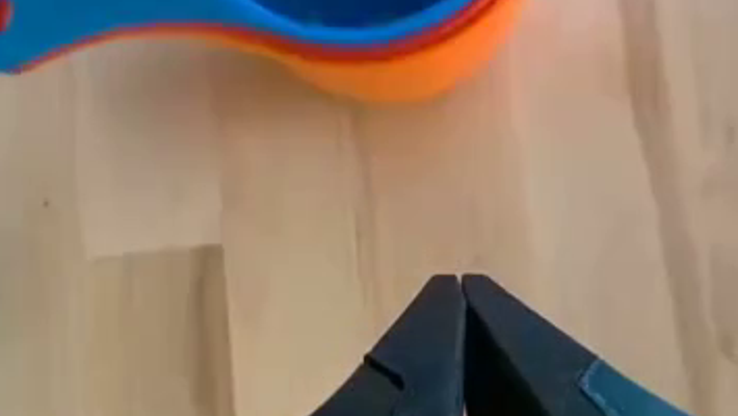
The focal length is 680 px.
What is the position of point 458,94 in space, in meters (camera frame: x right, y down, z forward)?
(0.026, -0.033, 0.196)

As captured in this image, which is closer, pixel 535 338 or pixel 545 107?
pixel 535 338

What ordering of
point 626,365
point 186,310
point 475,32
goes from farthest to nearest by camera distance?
point 186,310, point 626,365, point 475,32

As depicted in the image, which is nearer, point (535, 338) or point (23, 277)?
point (535, 338)

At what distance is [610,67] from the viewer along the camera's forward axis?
0.623ft

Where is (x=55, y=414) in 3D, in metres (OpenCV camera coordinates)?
(-0.092, 0.061, 0.206)

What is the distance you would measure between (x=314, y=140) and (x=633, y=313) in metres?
0.102

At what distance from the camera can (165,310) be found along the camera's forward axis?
0.204 metres

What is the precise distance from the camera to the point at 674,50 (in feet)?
0.615

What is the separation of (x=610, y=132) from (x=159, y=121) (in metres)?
0.134

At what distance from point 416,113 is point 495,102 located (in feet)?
0.076

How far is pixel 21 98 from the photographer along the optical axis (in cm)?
21.7

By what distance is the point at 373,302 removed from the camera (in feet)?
0.639

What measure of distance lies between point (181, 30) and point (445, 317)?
9.4 centimetres

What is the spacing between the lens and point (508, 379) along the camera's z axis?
0.244ft

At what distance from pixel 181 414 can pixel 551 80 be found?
0.144m

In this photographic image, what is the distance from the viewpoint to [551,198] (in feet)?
0.622

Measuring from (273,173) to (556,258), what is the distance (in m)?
0.085

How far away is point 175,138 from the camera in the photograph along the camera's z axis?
208 millimetres

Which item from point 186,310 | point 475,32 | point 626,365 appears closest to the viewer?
point 475,32

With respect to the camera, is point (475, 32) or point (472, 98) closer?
point (475, 32)

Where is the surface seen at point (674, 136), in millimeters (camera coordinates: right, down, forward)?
(86, -20, 186)

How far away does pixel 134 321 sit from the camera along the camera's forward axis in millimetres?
205
